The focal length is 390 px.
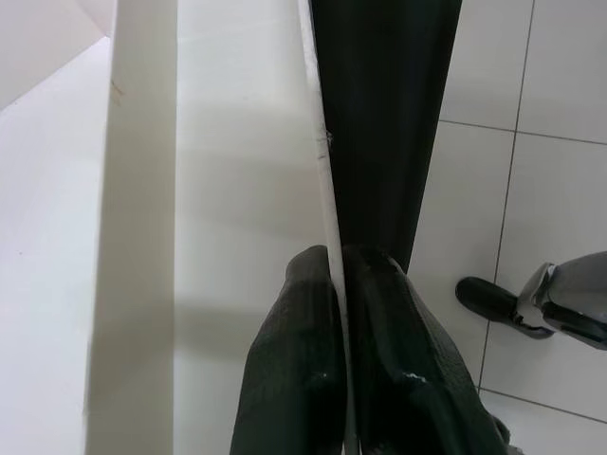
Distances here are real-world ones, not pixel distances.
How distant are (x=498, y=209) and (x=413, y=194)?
2.375 feet

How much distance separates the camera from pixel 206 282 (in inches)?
5.72

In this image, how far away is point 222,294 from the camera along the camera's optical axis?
14.2cm

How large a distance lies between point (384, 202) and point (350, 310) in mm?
64

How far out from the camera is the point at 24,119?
0.207m

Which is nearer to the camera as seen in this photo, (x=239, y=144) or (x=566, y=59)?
(x=239, y=144)

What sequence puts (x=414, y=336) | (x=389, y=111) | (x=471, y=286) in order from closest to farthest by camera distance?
(x=414, y=336) < (x=389, y=111) < (x=471, y=286)

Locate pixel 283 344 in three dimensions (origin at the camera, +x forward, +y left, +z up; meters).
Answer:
(0.062, 0.004, -0.019)

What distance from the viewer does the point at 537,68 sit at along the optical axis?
2.734 feet

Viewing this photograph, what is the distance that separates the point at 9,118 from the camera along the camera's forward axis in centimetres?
20.8

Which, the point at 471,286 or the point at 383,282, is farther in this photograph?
the point at 471,286

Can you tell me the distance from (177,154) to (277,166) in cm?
5.6

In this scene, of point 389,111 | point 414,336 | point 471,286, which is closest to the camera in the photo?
point 414,336

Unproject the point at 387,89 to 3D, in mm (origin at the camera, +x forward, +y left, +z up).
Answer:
(141, -29, 50)

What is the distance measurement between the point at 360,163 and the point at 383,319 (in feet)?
0.267

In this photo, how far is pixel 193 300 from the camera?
14.4 centimetres

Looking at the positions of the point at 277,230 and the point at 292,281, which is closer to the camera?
the point at 292,281

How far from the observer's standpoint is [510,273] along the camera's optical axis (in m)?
0.714

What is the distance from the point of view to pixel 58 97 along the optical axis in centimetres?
20.6

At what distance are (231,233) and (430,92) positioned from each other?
0.295ft

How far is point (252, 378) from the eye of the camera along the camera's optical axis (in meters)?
0.062

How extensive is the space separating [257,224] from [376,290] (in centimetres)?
8.2

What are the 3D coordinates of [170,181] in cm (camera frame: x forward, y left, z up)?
(15.4, 5.5, 1.8)
